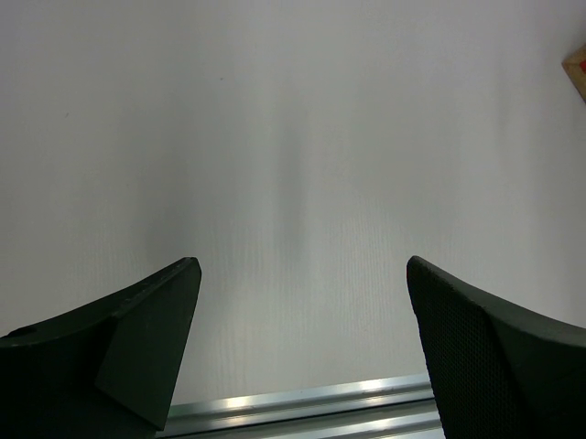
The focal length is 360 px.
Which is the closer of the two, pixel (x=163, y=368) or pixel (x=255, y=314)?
pixel (x=163, y=368)
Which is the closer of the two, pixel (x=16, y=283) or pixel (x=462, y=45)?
pixel (x=16, y=283)
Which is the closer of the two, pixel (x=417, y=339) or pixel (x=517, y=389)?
pixel (x=517, y=389)
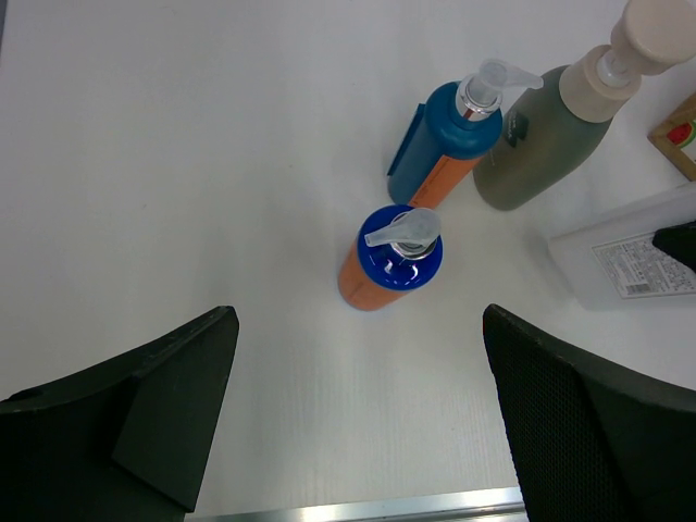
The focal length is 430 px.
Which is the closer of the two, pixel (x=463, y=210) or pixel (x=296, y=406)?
pixel (x=296, y=406)
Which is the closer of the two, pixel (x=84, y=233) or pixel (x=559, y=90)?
pixel (x=559, y=90)
